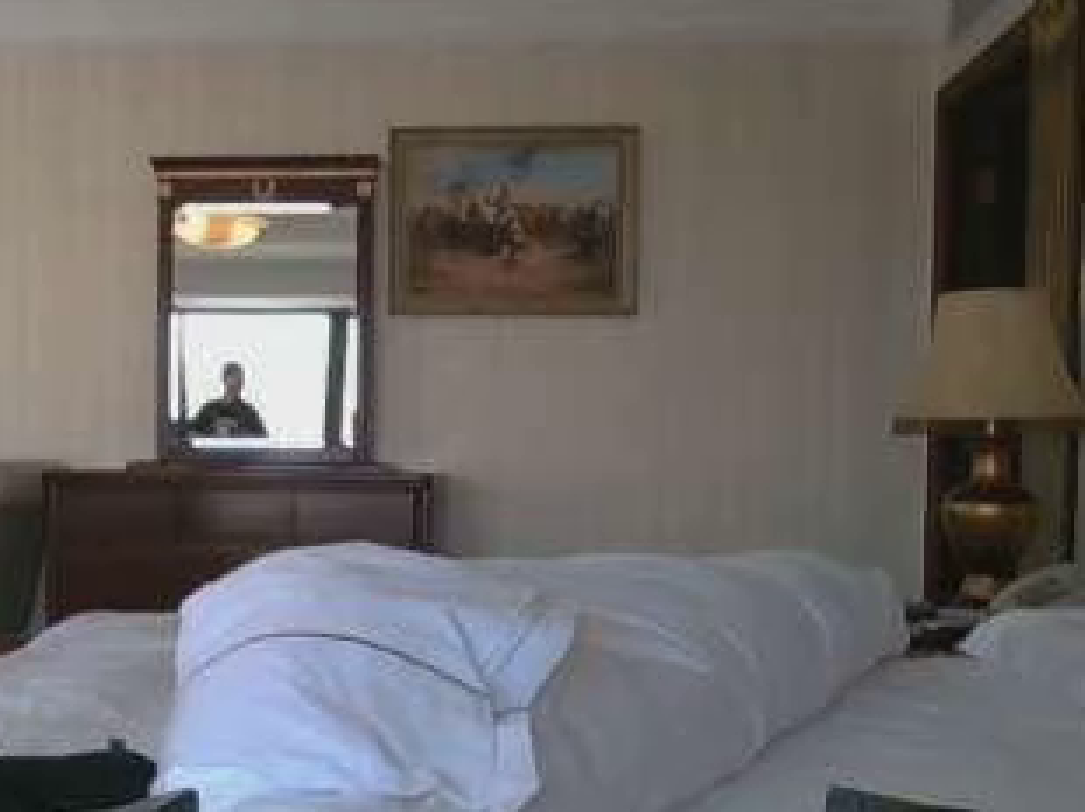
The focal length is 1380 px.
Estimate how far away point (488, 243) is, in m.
4.484
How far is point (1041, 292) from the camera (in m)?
3.102
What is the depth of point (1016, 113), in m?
3.988
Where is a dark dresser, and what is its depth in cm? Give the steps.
Position in the image: (141, 533)
Edge pixels: (46, 544), (430, 516)
Size in the image = √((430 − 46)² + (544 − 516)²) = 385 px
Actual size ≈ 115.1 cm
Depth = focal length × actual size ÷ size in the image = 1380 × 115.1 ÷ 385 = 412.6 cm
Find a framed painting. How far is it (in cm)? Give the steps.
Position in the image: (516, 218)
Edge pixels: (393, 220), (635, 220)
Size in the image = 635 − 393 = 242 px
Actual size ≈ 78.2 cm
Depth = focal length × actual size ÷ size in the image = 1380 × 78.2 ÷ 242 = 445.9 cm
